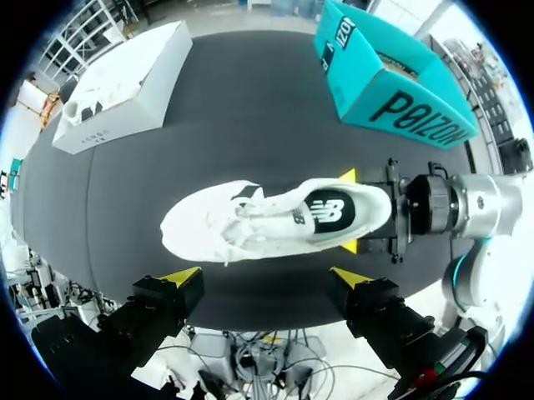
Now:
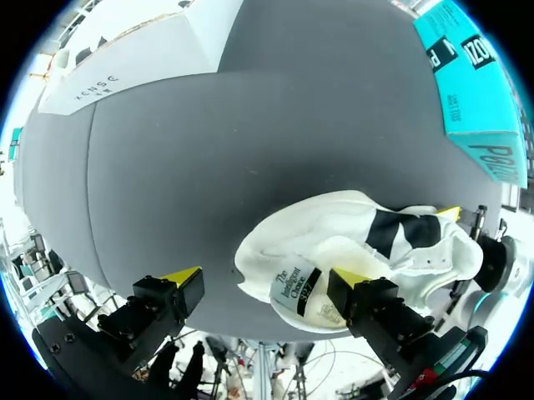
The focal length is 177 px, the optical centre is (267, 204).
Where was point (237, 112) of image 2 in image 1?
[172, 149]
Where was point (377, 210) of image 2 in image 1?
[250, 185]
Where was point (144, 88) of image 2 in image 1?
[125, 139]
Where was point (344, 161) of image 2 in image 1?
[234, 164]
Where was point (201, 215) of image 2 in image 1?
[154, 212]
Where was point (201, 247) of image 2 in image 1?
[154, 234]
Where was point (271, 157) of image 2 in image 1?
[189, 171]
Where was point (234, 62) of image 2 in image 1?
[171, 120]
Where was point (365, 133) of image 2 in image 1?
[249, 143]
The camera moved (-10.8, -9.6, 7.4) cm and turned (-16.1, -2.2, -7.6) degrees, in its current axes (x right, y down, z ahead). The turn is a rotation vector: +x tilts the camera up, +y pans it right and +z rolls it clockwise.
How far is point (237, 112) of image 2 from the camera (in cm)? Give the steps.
Same point in image 1: (172, 149)
Lens distortion: too large to triangulate
Estimated depth ≈ 15.9 cm
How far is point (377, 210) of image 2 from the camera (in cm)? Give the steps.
Same point in image 1: (250, 185)
Lens distortion: too large to triangulate
Estimated depth ≈ 14.1 cm
